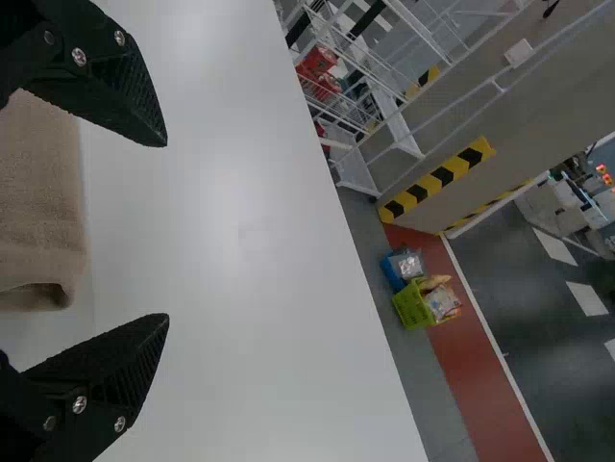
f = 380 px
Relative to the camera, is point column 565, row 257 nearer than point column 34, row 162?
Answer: no
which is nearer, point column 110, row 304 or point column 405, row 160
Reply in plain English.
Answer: It's point column 110, row 304.
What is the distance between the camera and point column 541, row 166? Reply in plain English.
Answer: It's 244.2 centimetres away.
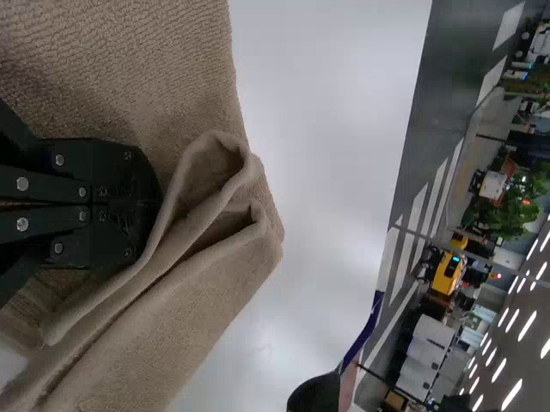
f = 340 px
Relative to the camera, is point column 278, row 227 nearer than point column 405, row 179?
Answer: yes
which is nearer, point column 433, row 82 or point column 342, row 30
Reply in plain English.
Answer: It's point column 342, row 30.
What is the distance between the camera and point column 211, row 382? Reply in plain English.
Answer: It's 37.6 centimetres away.
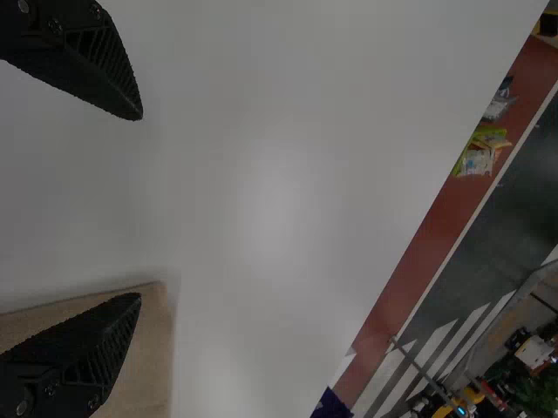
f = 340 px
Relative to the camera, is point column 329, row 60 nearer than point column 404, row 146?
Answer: yes
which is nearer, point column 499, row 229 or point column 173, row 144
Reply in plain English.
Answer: It's point column 173, row 144.
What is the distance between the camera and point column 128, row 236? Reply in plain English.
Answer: It's 30.3 centimetres away.
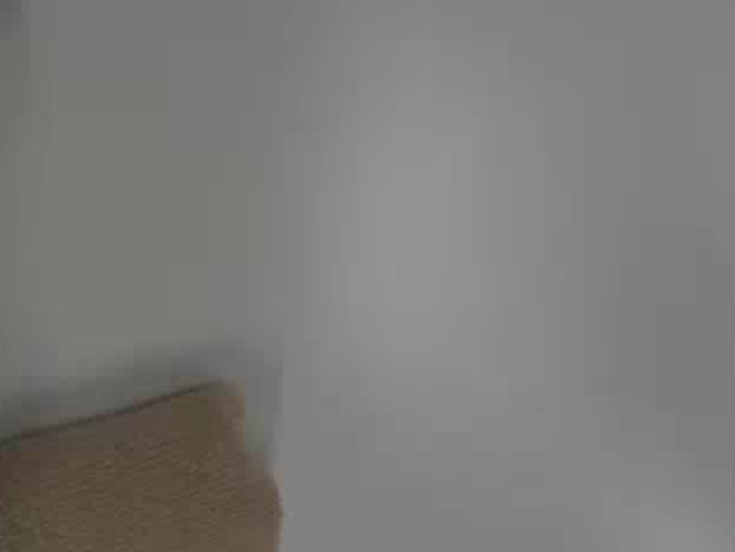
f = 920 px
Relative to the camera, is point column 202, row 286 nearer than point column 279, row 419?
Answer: yes
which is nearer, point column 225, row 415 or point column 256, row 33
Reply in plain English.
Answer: It's point column 256, row 33.
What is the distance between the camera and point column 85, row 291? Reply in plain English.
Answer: It's 25.9 centimetres away.
